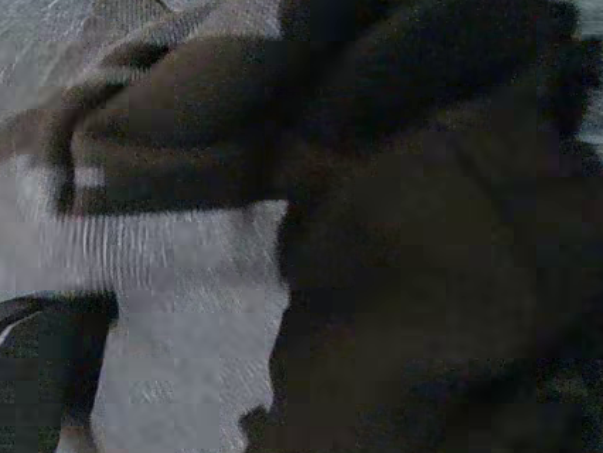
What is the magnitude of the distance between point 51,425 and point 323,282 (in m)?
0.05

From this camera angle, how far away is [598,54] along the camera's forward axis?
0.10m

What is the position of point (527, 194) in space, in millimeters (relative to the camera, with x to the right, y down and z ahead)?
(36, -5, 93)

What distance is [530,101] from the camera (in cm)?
9.8

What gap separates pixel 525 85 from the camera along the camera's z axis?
9.8 centimetres

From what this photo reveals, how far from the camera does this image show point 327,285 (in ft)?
0.30

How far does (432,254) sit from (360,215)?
0.51 inches

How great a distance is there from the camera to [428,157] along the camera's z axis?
0.302 feet

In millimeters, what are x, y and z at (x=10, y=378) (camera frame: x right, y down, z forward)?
(-44, 23, 80)

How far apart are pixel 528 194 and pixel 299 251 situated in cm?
3.8

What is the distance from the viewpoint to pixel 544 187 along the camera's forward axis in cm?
9.4

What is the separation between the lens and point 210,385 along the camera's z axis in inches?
3.70

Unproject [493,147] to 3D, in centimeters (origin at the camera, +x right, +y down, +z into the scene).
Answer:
(3.1, -1.3, 9.3)

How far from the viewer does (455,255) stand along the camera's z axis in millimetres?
90

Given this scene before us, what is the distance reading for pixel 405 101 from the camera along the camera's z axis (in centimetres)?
9.5

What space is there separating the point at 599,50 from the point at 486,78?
2.4cm
